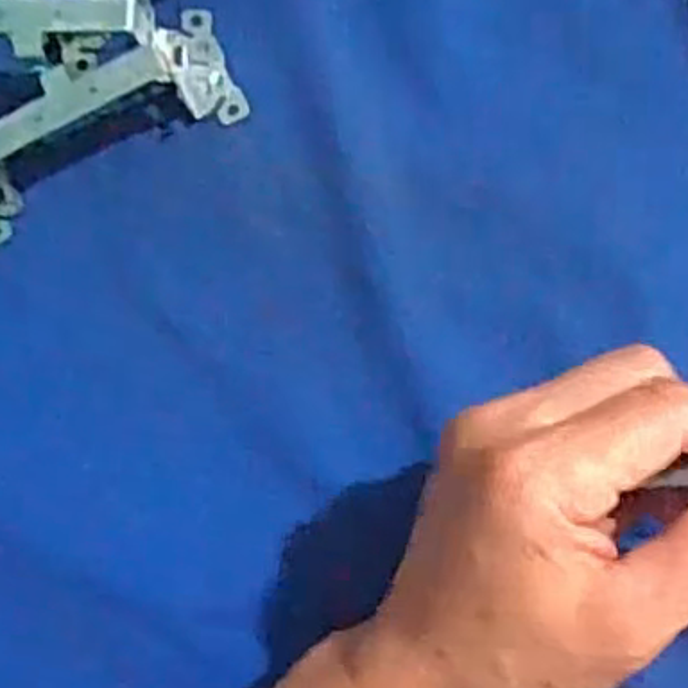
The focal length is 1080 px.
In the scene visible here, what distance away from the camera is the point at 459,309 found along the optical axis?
1.207 ft

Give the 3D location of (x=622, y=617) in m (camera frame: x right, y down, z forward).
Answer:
(0.072, 0.070, 0.264)

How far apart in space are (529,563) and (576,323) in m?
0.120

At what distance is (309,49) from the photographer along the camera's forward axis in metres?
0.409

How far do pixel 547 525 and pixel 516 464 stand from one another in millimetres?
17

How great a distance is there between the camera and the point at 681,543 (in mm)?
267

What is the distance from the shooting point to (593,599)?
0.265 meters

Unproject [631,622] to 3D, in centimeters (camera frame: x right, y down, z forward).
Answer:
(7.4, 7.1, 26.5)

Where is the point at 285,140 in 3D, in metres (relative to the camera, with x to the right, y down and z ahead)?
(-0.019, -0.068, 0.402)

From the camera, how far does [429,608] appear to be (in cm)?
28.8

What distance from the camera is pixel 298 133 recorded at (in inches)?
15.76

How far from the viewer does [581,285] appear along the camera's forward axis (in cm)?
36.4

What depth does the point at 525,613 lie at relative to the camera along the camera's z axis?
268 millimetres

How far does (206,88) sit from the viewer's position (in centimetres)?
41.0
